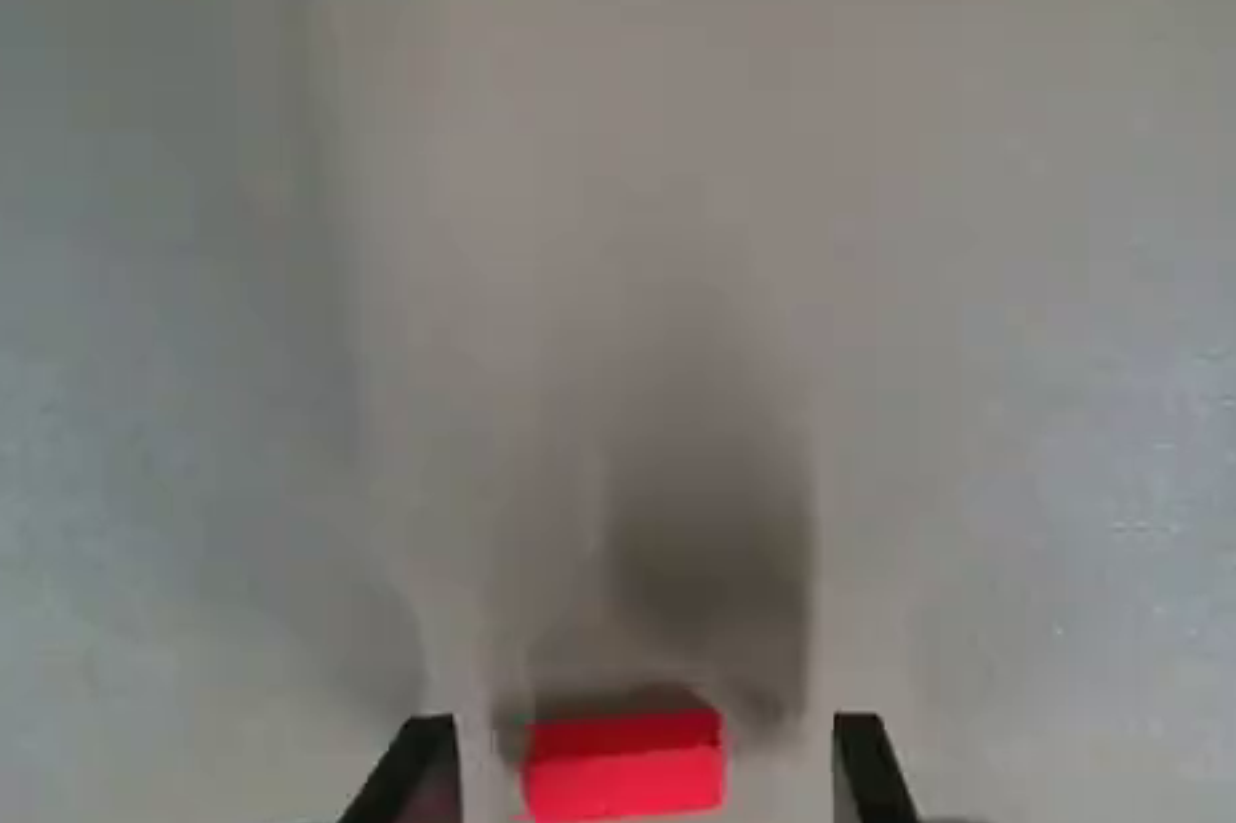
**Question:** To pick up the small red block at pixel (x=627, y=765), how wide is it across?
**Answer:** 1.6 cm

**Question:** Work out how long the small red block at pixel (x=627, y=765) is.
A. 0.7 cm B. 3.2 cm C. 6.6 cm D. 1.5 cm
**Answer:** B

**Question:** How far away does the small red block at pixel (x=627, y=765) sit from the point where this was shot?
A. 7.4 cm B. 34.2 cm C. 16.0 cm
**Answer:** C

